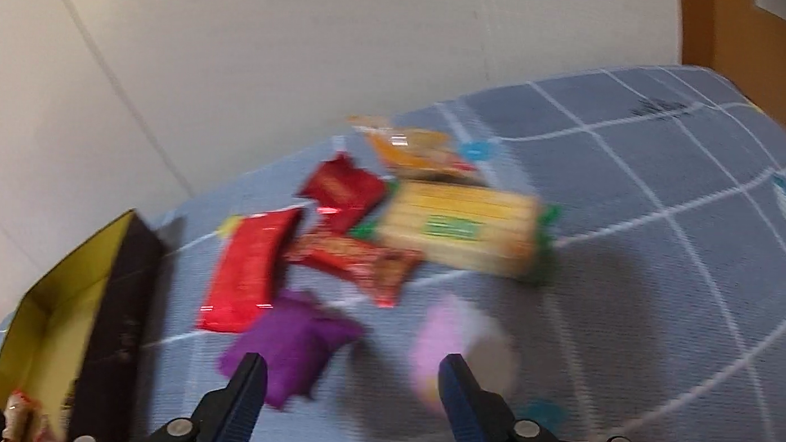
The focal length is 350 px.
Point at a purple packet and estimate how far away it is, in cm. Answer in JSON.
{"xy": [296, 336], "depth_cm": 15.9}
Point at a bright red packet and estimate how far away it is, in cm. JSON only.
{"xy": [240, 295], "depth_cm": 20.8}
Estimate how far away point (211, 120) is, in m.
0.340
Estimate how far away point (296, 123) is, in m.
0.357
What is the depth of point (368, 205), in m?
0.226
